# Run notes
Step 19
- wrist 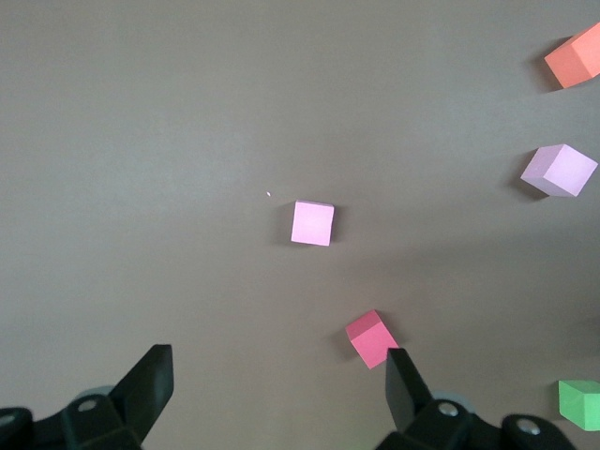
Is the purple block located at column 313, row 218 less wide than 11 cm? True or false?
True

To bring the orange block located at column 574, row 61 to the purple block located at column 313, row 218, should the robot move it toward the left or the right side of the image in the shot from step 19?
Left

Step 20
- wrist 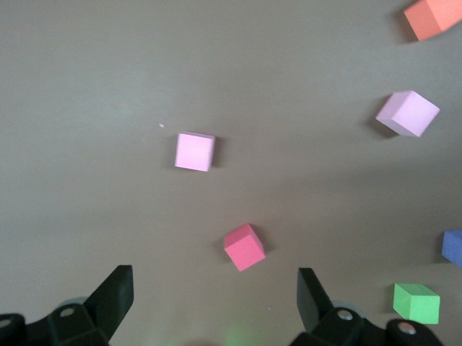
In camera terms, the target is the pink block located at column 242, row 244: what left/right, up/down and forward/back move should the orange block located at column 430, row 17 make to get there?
Left by 31.7 cm; down by 40.7 cm; forward by 8.0 cm

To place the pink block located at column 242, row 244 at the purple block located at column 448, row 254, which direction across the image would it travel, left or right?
Right

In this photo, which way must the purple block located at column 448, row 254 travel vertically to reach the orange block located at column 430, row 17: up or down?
Up

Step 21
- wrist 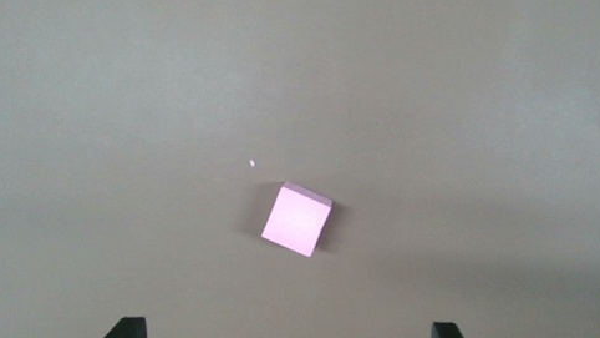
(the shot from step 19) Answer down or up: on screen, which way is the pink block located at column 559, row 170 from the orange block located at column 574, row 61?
Down

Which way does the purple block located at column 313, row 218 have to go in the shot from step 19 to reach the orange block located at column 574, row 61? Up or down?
Up

